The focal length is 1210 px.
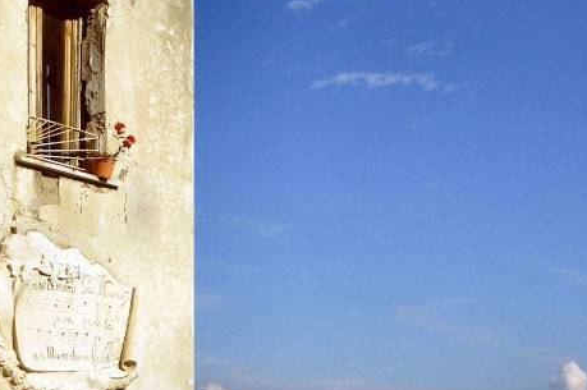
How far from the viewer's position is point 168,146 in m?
9.08

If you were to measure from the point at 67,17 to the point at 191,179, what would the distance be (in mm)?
1508

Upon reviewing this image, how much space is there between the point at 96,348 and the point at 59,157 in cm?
131

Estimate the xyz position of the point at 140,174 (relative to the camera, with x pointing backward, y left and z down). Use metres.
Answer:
(-8.79, 1.11, -0.15)

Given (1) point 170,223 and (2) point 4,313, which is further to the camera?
(1) point 170,223

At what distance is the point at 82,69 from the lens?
860 centimetres

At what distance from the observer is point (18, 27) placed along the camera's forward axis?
793 cm

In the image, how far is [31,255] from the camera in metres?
7.70

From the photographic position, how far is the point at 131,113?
881 cm

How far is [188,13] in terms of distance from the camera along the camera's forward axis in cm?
944

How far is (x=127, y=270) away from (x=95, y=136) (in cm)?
96

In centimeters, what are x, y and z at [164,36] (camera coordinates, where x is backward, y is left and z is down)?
(-918, 97, -119)

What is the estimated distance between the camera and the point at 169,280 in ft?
29.2

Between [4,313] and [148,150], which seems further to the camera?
[148,150]

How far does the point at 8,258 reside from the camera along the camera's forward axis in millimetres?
7542

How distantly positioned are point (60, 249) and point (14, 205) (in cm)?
44

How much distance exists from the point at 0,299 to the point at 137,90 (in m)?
2.13

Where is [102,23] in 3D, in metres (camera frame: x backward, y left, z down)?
(-8.64, 1.34, -1.21)

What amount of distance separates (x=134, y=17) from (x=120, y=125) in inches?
34.7

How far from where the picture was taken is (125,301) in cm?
842

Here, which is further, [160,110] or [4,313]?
[160,110]
